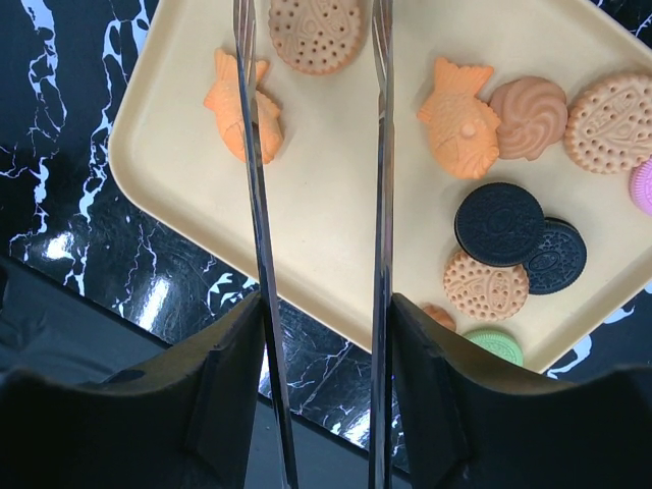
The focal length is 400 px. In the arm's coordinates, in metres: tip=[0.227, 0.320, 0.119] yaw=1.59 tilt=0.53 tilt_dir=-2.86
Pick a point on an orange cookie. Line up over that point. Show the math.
Orange cookie: at (316, 33)
Where the gripper would land: (353, 221)
Gap right in the image ≈ -0.018 m
Gap up in the image ≈ 0.102 m
Image right, in the arm's axes = (cos(yaw), sin(yaw)) = (cos(1.59), sin(1.59)) = (-0.019, 1.000)
Image up, in the arm's axes = (-sin(yaw), cos(yaw)) = (-1.000, -0.019)
Move = gap right * image right + gap up * image up = -0.018 * (-0.019, 1.000) + 0.102 * (-1.000, -0.019) = (-0.102, -0.020) m
Goal = tip + move = (0.227, 0.320) + (-0.102, -0.020) = (0.125, 0.300) m
Length of the move = sqrt((-0.102)^2 + (-0.020)^2) = 0.104 m
Already lined up (within 0.02 m)? 0.104 >= 0.02, so no
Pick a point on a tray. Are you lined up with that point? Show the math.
Tray: at (173, 167)
Where the gripper would land: (353, 221)
Gap right in the image ≈ -0.112 m
Gap up in the image ≈ 0.031 m
Image right, in the arm's axes = (cos(yaw), sin(yaw)) = (cos(1.59), sin(1.59)) = (-0.019, 1.000)
Image up, in the arm's axes = (-sin(yaw), cos(yaw)) = (-1.000, -0.019)
Move = gap right * image right + gap up * image up = -0.112 * (-0.019, 1.000) + 0.031 * (-1.000, -0.019) = (-0.029, -0.113) m
Goal = tip + move = (0.227, 0.320) + (-0.029, -0.113) = (0.198, 0.207) m
Length of the move = sqrt((-0.029)^2 + (-0.113)^2) = 0.117 m
Lined up (within 0.02 m)? 0.117 >= 0.02, so no
